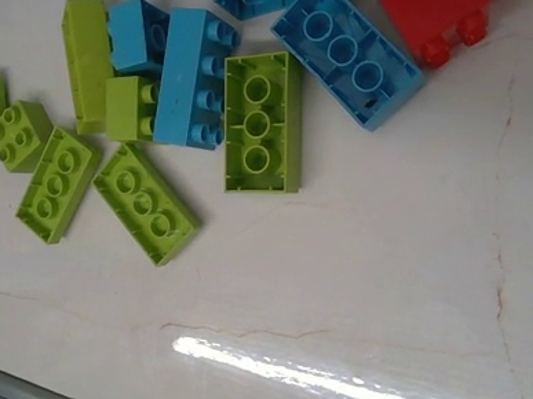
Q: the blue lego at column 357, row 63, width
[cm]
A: 3.1
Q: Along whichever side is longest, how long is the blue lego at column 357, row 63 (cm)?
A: 6.6
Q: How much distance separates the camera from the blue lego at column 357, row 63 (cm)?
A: 23.2
